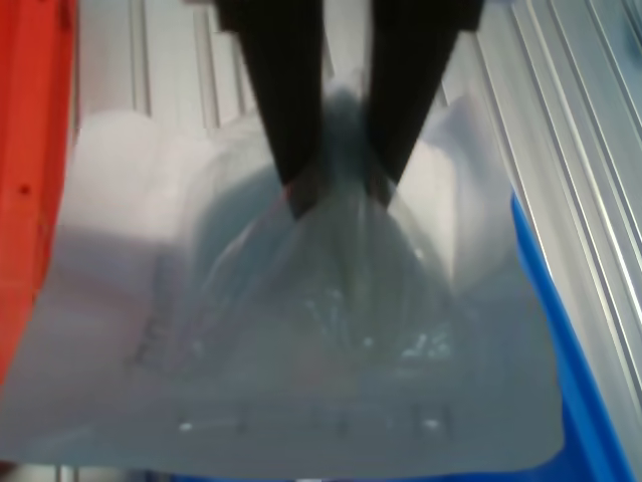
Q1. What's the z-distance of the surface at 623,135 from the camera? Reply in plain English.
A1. Roughly 0.46 m from the viewpoint.

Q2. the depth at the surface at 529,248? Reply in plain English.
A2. About 0.21 m.

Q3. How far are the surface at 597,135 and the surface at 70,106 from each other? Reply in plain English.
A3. approx 0.36 m

